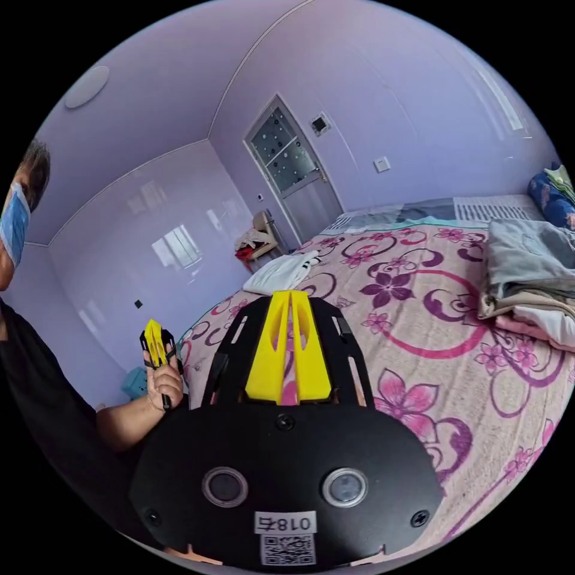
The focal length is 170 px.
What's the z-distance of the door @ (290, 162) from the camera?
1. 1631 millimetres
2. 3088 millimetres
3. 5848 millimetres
1.

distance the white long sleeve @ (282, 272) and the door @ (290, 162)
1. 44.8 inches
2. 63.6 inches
2.

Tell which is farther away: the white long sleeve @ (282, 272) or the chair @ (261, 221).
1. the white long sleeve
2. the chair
2.

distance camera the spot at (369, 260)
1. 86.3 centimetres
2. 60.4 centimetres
2.

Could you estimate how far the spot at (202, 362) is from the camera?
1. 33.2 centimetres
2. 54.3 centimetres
2.

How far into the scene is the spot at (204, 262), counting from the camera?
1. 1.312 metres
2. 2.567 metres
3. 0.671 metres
2.

